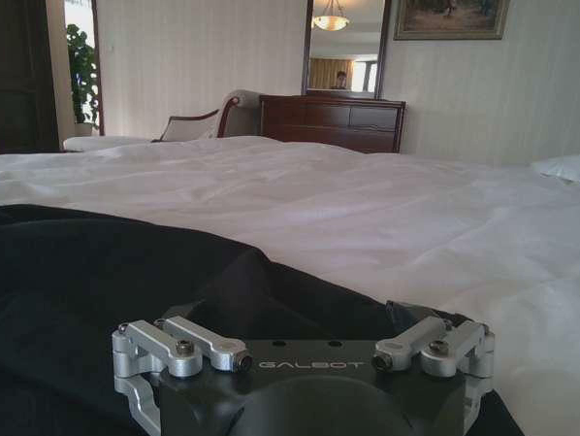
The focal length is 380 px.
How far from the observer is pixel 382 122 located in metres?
2.874

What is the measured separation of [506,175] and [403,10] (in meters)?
2.648

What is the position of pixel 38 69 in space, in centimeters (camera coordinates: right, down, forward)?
(-286.4, -169.2, 421.6)

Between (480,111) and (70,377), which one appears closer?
(70,377)

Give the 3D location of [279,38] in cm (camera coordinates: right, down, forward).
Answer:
(-9.3, -162.5, 342.9)

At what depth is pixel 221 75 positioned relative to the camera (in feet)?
12.070

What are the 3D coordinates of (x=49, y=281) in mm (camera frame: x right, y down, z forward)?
(-151, 40, 233)

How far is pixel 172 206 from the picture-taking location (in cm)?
49.0

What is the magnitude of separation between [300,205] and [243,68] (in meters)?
3.393

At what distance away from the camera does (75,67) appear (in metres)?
4.718

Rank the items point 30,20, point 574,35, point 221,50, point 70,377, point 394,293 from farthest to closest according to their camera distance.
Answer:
1. point 30,20
2. point 221,50
3. point 574,35
4. point 394,293
5. point 70,377

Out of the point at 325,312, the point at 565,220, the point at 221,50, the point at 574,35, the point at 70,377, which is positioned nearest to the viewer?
the point at 70,377

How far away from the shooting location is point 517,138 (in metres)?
3.036

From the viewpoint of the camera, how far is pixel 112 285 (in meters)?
0.240

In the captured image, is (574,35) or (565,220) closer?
(565,220)

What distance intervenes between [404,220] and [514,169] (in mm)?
905

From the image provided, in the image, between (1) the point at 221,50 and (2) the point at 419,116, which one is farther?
(1) the point at 221,50

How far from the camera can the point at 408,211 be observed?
541mm

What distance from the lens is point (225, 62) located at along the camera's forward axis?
3.640 m

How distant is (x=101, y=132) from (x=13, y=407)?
473.3cm

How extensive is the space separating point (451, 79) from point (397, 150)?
804mm

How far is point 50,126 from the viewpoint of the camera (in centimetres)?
445.7

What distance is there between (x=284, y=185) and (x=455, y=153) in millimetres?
2918
